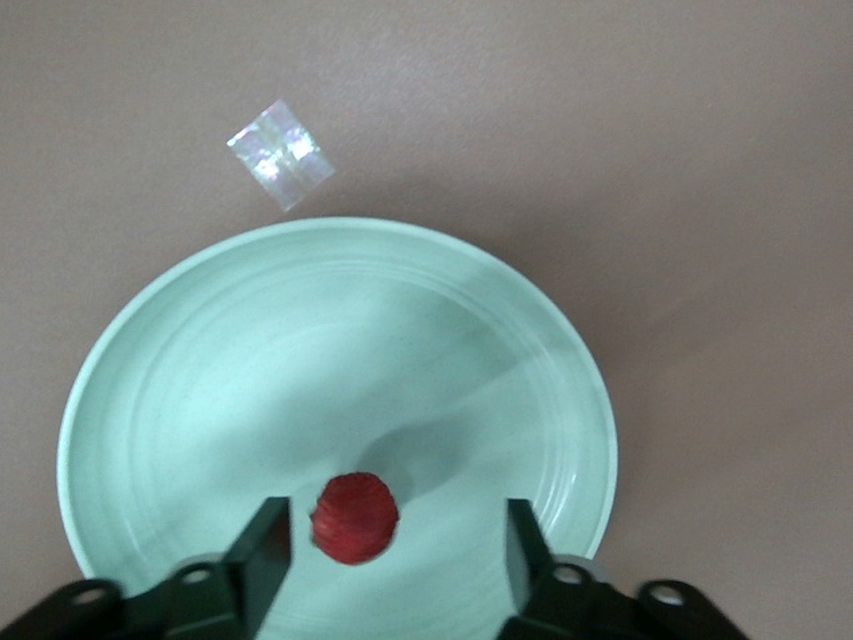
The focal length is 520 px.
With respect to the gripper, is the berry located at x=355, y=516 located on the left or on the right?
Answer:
left
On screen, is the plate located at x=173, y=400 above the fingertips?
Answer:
yes
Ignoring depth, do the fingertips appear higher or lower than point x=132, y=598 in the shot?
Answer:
higher
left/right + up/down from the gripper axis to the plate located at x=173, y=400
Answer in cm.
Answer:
8.5 centimetres to the left, then 3.2 centimetres up
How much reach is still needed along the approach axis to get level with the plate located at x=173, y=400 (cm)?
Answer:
3.0 centimetres
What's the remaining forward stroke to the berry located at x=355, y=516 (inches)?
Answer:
0.9 inches
